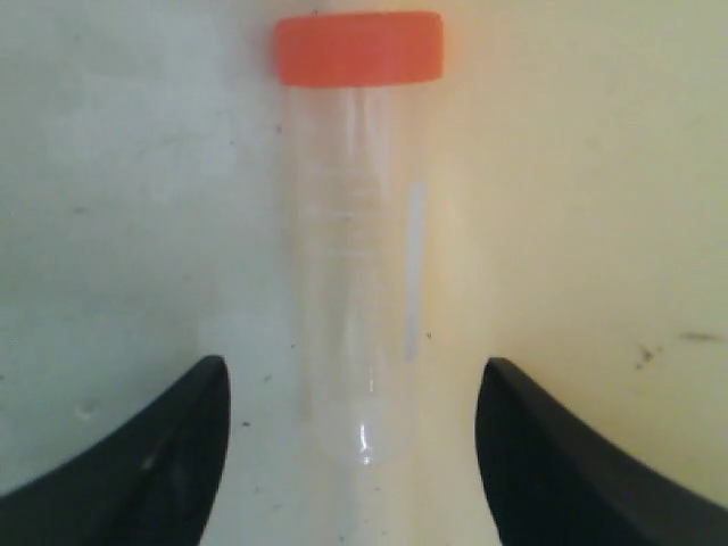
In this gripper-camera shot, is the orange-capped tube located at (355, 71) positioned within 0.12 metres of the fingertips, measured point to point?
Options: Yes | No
Yes

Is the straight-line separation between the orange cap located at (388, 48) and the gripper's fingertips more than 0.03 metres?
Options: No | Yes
Yes

